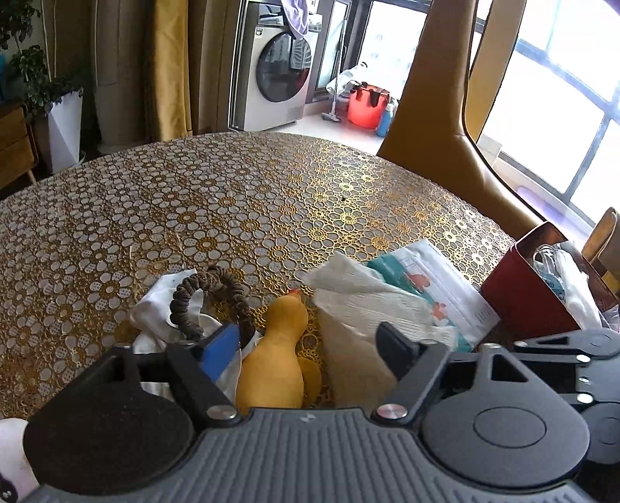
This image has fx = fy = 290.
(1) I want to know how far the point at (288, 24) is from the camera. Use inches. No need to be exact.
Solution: 47 inches
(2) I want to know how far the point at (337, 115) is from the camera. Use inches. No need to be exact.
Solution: 87 inches
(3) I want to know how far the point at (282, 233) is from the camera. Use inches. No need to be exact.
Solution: 11 inches
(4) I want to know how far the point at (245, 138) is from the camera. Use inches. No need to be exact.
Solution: 17 inches
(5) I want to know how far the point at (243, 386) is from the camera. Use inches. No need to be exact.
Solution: 6 inches
